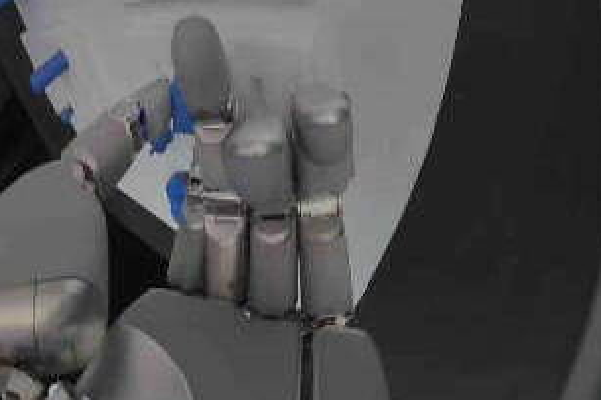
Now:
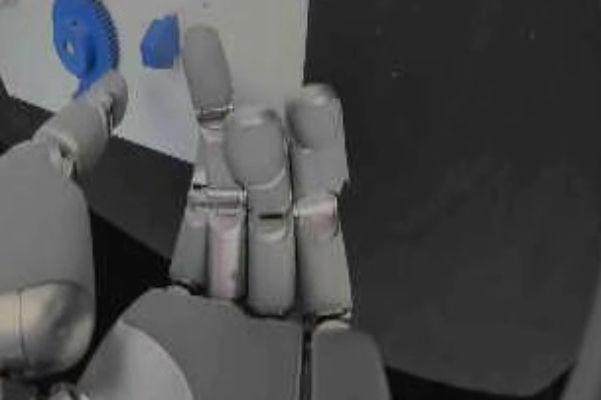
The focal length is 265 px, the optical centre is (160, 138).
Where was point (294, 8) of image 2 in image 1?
[366, 267]
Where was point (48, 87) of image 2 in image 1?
[148, 199]
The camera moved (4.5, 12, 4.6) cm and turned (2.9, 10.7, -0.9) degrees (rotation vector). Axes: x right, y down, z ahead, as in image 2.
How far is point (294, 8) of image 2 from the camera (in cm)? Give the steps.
Match in image 1: (366, 267)
Lens distortion: too large to triangulate
Depth by eye ≈ 10.2 cm
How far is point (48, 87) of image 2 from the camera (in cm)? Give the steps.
Match in image 1: (148, 199)
Lens distortion: too large to triangulate
Depth by eye ≈ 26.9 cm
